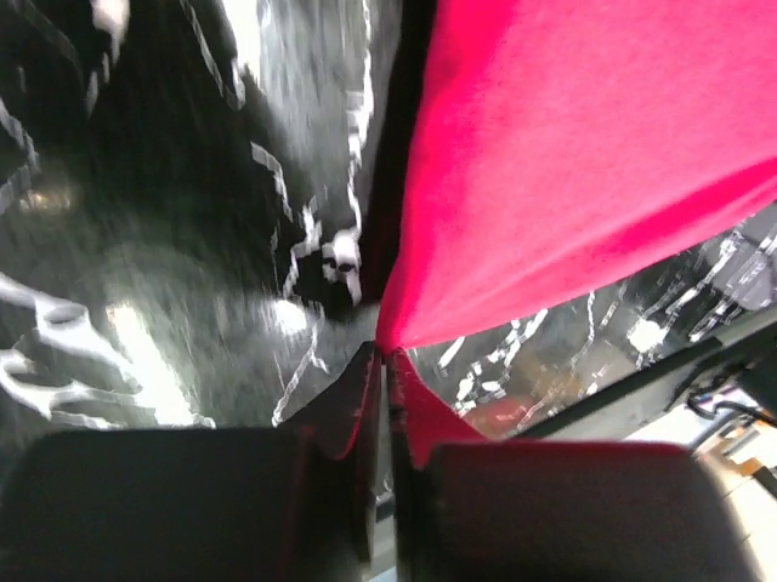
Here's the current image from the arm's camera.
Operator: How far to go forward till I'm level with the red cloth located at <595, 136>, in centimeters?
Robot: 3.8
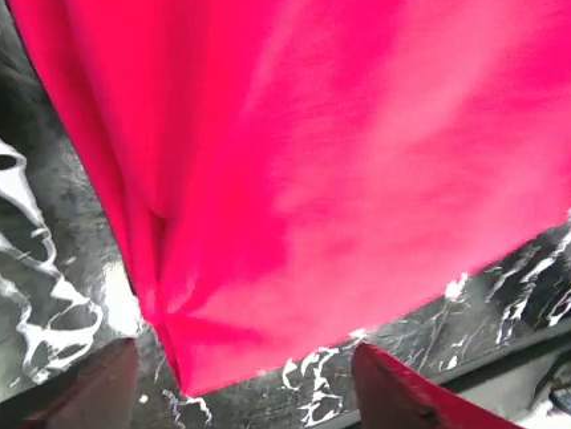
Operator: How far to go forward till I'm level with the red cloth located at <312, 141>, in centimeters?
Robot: 4.1
